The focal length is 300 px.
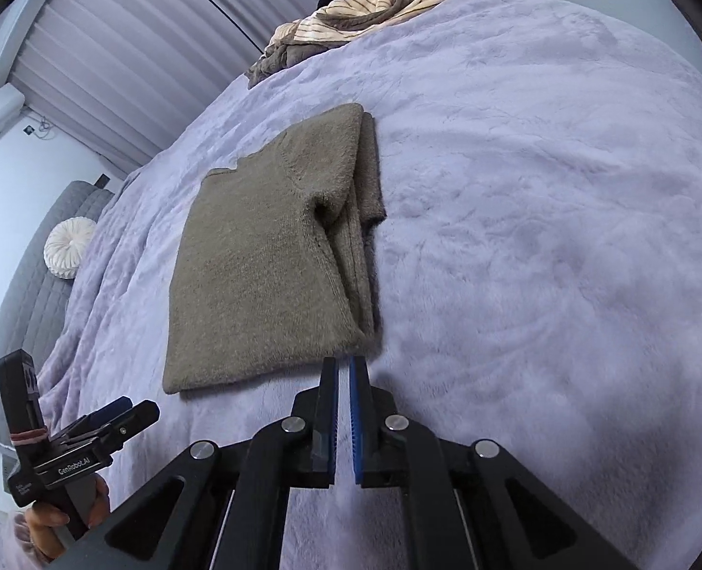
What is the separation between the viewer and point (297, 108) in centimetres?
35.3

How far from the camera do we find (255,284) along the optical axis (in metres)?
0.19

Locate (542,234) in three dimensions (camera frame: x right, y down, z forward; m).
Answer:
(0.093, -0.025, 0.119)

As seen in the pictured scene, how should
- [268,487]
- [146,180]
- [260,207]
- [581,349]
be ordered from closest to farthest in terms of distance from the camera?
[268,487] → [581,349] → [260,207] → [146,180]

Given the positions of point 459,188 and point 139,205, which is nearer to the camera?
point 459,188

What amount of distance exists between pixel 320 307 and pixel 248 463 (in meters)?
0.09

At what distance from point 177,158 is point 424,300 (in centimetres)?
115.3

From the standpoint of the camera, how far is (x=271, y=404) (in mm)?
163

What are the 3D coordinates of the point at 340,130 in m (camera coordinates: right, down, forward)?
(-0.008, -0.131, 0.225)

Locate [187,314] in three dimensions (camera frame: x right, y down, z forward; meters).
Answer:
(-0.139, 0.024, 0.221)

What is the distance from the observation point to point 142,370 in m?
0.32

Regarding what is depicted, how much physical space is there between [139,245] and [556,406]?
32.97 inches

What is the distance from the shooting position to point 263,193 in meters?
0.24

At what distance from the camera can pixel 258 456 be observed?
0.06 meters

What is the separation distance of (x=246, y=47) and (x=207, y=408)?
188.9 centimetres

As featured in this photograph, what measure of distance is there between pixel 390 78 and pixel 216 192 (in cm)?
23.9

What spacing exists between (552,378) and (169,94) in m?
2.16

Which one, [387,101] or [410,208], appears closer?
[410,208]

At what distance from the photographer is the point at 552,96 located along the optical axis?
0.461 ft

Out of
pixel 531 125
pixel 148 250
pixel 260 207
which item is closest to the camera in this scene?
pixel 531 125

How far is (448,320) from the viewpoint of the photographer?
0.429 ft

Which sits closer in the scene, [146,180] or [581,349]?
[581,349]

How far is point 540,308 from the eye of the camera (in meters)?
0.11
